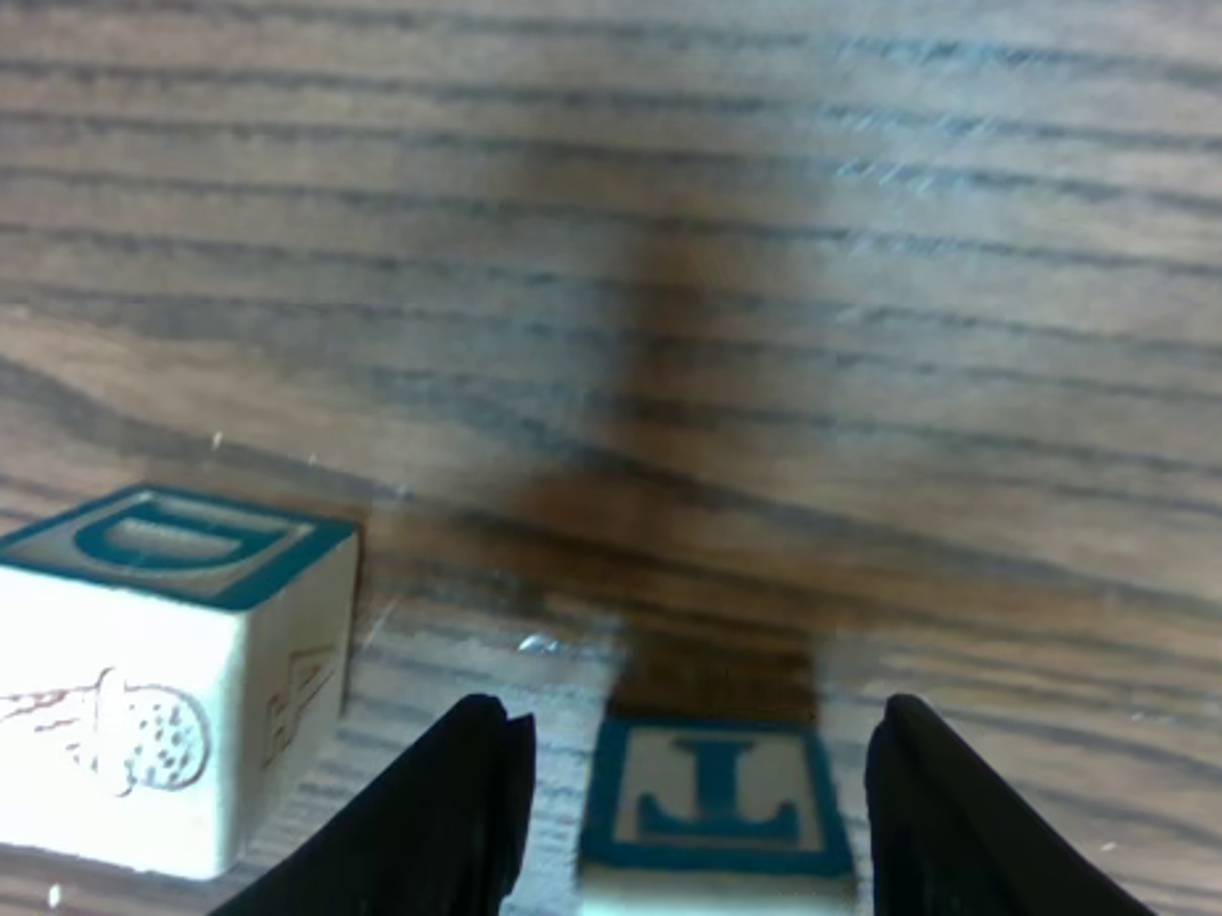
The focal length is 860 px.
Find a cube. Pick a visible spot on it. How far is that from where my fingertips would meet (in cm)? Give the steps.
Where the fingertips would meet: at (662, 746), depth: about 9.5 cm
Cube: at (149, 616), depth: about 8.2 cm
Forward = object depth - fingertip depth = 8.2 - 9.5 = -1.3 cm
Right of the fingertips: about -4.9 cm
Down from the fingertips: about -1.7 cm
Distance = sqrt(forward^2 + right^2 + down^2) = sqrt((-1.3)^2 + (-4.9)^2 + (-1.7)^2) = 5.3 cm
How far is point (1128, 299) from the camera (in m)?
0.10
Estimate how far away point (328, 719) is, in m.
0.11
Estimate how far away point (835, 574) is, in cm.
11.1
